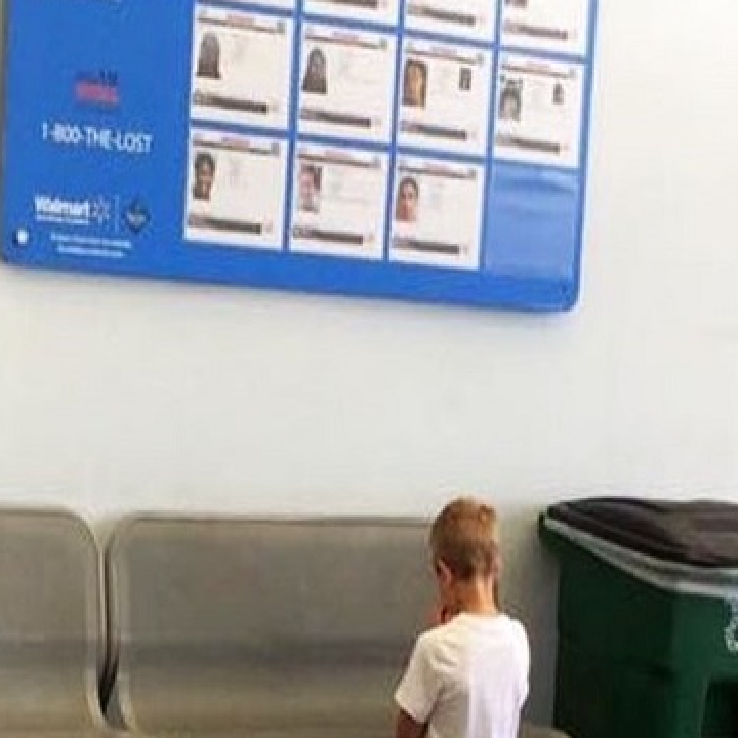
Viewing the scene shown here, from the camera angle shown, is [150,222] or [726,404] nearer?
[150,222]

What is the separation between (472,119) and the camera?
168 inches

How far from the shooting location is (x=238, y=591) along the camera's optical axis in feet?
13.2

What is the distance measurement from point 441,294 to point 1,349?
1.00m

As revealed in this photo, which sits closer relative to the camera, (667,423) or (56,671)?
(56,671)

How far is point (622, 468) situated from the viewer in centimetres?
453

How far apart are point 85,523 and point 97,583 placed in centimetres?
13

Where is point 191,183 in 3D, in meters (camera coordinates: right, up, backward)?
(-0.37, 0.38, -3.98)

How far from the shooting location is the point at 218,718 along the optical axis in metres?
3.91

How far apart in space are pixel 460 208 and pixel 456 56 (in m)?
0.33

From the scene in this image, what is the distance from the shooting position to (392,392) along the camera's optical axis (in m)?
4.27

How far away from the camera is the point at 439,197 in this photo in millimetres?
4261

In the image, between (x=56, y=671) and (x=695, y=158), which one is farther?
(x=695, y=158)

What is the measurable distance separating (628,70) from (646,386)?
737mm

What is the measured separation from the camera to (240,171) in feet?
13.3

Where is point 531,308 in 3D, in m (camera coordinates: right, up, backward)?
(0.37, 0.14, -4.39)

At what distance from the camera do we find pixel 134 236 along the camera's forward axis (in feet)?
12.9

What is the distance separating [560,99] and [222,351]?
3.23ft

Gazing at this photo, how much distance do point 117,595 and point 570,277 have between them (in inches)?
50.7

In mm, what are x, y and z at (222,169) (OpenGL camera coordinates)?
(-306, 417, -4020)

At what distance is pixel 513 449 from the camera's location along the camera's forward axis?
4414mm
